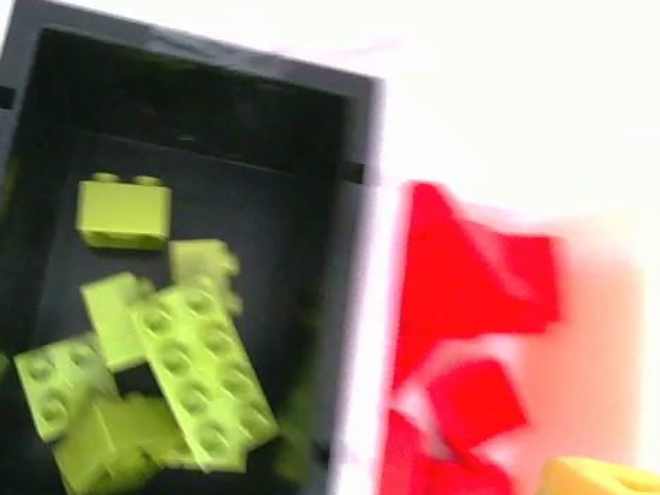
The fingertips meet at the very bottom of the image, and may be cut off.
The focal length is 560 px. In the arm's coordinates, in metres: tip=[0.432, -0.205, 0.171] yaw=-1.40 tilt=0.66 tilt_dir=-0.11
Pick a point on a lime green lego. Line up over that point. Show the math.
Lime green lego: at (120, 214)
Going straight down, the gripper lands at: (190, 431)
Offset right in the picture ≈ -0.027 m
Offset up in the picture ≈ 0.079 m
Picture right, in the arm's axes = (cos(yaw), sin(yaw)) = (cos(-1.40), sin(-1.40)) = (0.170, -0.985)
Picture up, in the arm's axes = (-sin(yaw), cos(yaw)) = (0.985, 0.170)
Move = offset right * picture right + offset up * picture up = -0.027 * (0.170, -0.985) + 0.079 * (0.985, 0.170) = (0.073, 0.040) m
Goal = tip + move = (0.432, -0.205) + (0.073, 0.040) = (0.505, -0.165) m
Distance to move = sqrt(0.073^2 + 0.040^2) = 0.083 m
Already lined up (within 0.02 m)? 0.083 >= 0.02, so no
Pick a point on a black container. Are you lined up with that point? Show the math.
Black container: at (255, 139)
Going straight down, the gripper lands at: (190, 431)
Offset right in the picture ≈ 0.025 m
Offset up in the picture ≈ 0.113 m
Picture right, in the arm's axes = (cos(yaw), sin(yaw)) = (cos(-1.40), sin(-1.40)) = (0.170, -0.985)
Picture up, in the arm's axes = (-sin(yaw), cos(yaw)) = (0.985, 0.170)
Move = offset right * picture right + offset up * picture up = 0.025 * (0.170, -0.985) + 0.113 * (0.985, 0.170) = (0.116, -0.005) m
Goal = tip + move = (0.432, -0.205) + (0.116, -0.005) = (0.548, -0.210) m
Distance to move = sqrt(0.116^2 + (-0.005)^2) = 0.116 m
Lined up (within 0.02 m)? 0.116 >= 0.02, so no
